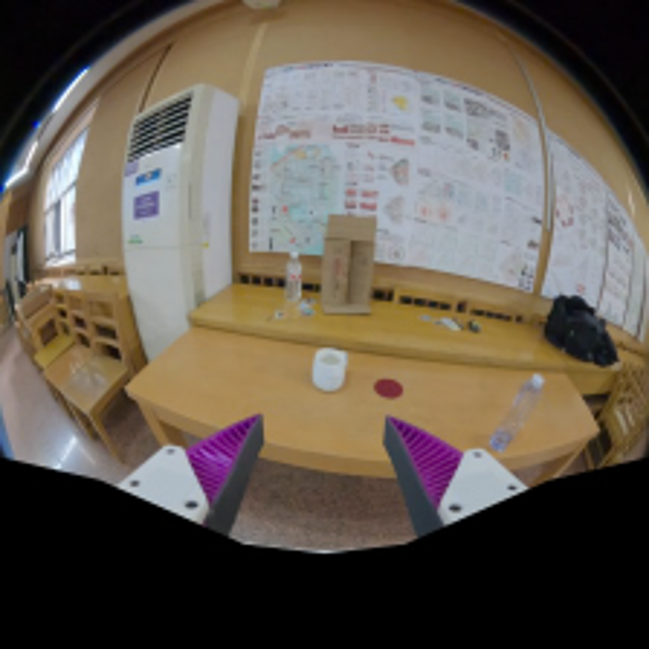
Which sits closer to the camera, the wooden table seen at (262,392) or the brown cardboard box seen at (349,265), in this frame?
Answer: wooden table
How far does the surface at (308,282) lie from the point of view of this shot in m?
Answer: 1.340
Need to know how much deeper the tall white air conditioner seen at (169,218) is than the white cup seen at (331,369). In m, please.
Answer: 0.194
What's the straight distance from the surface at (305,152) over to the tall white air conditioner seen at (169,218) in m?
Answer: 0.722
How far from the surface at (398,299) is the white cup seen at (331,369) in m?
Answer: 0.742
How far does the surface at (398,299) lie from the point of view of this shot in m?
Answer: 1.267
